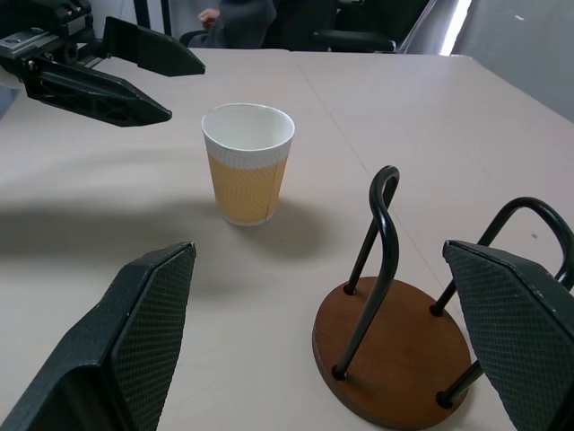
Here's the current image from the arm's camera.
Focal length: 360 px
Estimate how far from the lens the seated person is. [cm] Just the number. Write "absent" for anything that's not in the picture.
88.7
please estimate depth for the holder
[cm] Just the number. Write "absent" for anything that's not in the picture.
23.2
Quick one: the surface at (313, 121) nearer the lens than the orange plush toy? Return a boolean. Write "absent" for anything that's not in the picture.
absent
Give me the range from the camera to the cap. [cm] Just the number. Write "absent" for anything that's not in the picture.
absent
Can you tell how far the surface at (246, 109) is from the camera (cm)? Just the number.
29.5
